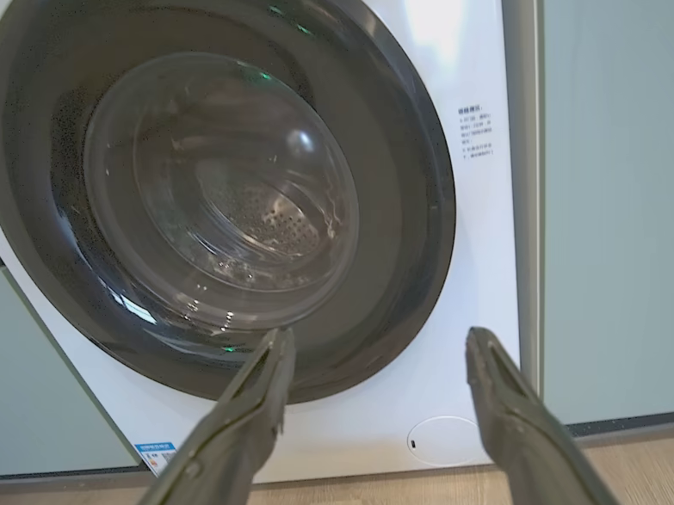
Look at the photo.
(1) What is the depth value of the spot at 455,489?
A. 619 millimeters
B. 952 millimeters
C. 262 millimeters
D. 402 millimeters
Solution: A
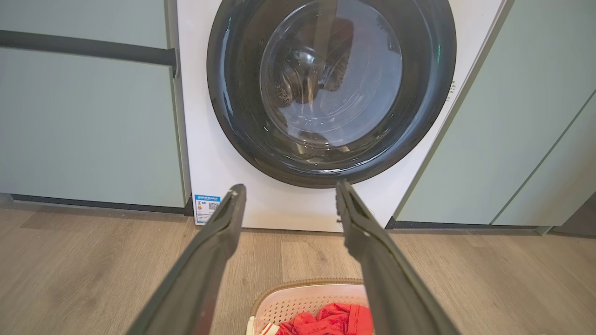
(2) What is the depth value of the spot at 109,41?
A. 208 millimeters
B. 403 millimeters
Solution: B
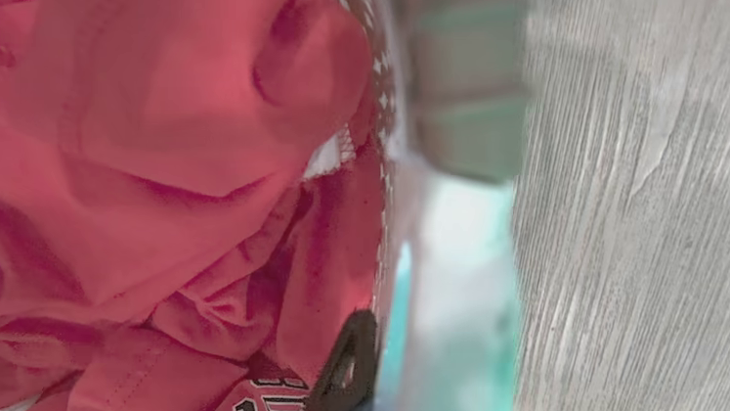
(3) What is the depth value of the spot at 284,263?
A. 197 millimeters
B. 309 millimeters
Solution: A
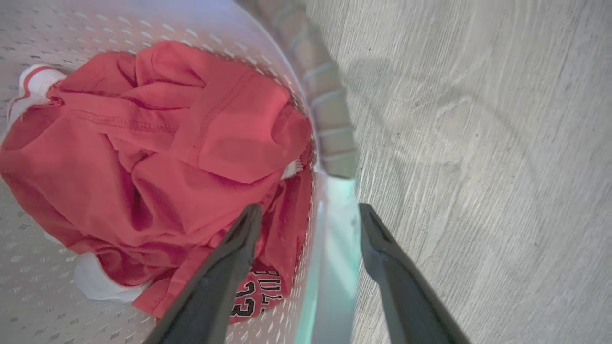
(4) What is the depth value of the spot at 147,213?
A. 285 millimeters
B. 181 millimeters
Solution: B
